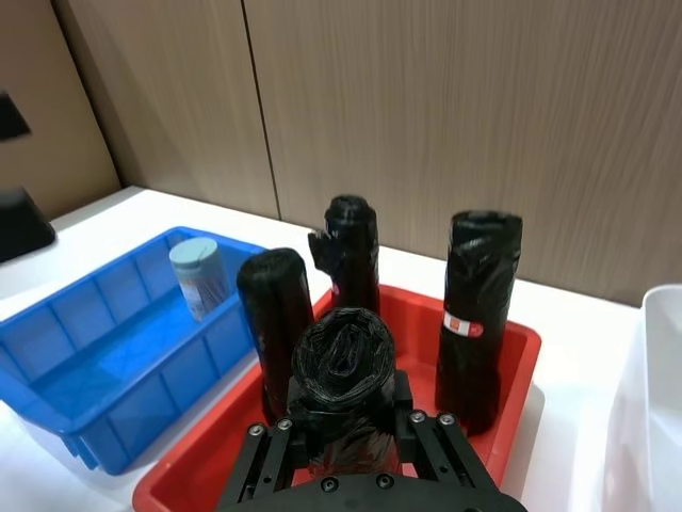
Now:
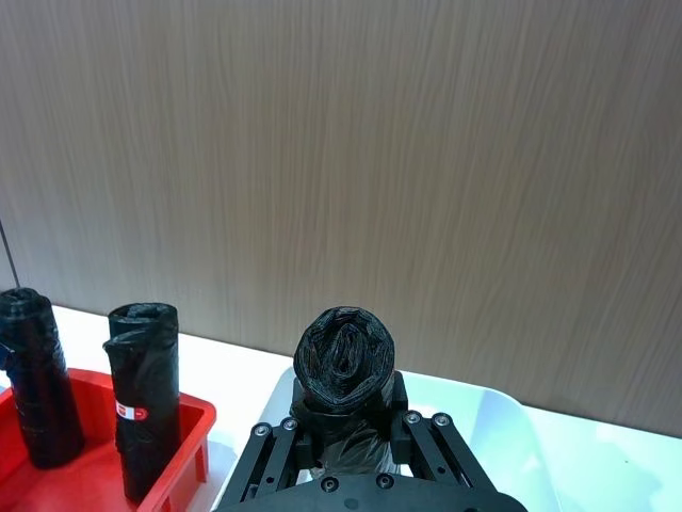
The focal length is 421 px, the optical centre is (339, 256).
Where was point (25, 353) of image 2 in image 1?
[356, 258]
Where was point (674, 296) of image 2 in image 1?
out of view
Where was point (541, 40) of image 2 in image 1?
out of view
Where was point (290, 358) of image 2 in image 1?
[566, 293]
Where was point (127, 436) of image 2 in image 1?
[458, 352]
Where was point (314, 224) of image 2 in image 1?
[641, 128]
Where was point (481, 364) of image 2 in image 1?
out of view
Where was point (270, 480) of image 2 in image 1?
on the gripper
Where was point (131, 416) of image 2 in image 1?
[464, 332]
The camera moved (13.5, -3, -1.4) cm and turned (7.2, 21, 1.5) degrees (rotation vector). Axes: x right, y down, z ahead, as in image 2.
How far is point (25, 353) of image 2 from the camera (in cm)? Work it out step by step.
Same point in image 1: (356, 258)
Lens distortion: small
Corrected for the turn = (356, 258) rotated by (-7.2, -21, -1.5) degrees = (197, 315)
Shift in x = 197 - 25 = 172 px
Pixels from centre = 197 - 339 = -142 px
Depth = (focal length × move right - pixels from centre × move ahead) / shift = (421 × 13.5 - (-142) × (-1.4)) / 172 = (5683.5 - 198.8) / 172 = 5484.7 / 172 = 31.9 cm
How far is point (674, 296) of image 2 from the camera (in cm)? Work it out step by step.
Same point in image 1: out of view, so can't triangulate
Depth ≈ 38.6 cm
